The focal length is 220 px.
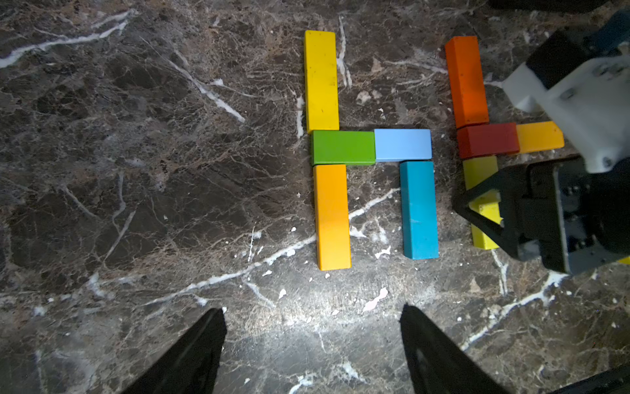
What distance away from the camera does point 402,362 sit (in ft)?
0.728

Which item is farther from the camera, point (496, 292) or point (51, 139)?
point (496, 292)

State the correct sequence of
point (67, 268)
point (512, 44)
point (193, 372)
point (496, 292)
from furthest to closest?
point (512, 44), point (496, 292), point (67, 268), point (193, 372)

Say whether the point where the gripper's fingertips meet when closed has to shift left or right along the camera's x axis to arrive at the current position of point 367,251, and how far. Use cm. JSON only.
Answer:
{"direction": "right", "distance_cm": 5.8}

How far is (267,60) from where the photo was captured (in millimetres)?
218

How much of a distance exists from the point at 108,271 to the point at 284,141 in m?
0.185

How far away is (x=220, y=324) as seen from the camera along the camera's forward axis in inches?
3.66

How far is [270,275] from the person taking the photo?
8.15 inches

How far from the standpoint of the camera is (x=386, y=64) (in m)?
0.237

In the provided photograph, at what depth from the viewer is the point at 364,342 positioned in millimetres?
217

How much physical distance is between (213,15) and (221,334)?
0.252m

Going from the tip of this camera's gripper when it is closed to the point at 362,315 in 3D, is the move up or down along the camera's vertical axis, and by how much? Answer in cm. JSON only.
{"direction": "down", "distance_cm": 6.4}

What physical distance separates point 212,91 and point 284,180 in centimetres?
10.4

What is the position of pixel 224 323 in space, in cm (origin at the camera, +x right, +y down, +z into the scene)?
(-3.8, 5.5, 9.8)

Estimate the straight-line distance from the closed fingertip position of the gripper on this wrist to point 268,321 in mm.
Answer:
131

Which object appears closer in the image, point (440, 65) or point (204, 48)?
point (204, 48)

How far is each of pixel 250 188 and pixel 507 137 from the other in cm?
27.3

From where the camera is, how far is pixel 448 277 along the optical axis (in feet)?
0.768

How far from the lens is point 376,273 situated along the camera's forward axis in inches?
8.76

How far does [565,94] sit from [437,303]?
0.195 m

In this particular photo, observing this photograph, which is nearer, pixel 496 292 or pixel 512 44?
pixel 496 292

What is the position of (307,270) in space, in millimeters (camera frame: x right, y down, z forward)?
(-2, 71, 212)

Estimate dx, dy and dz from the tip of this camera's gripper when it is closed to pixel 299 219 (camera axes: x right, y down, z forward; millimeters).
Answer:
(-10, -25, 119)

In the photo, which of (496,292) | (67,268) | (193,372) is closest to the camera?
(193,372)

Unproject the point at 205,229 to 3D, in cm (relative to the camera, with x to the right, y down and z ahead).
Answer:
(-9.4, 3.2, 20.1)

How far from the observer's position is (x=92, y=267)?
186 mm

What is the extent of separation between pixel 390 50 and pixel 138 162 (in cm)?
27.0
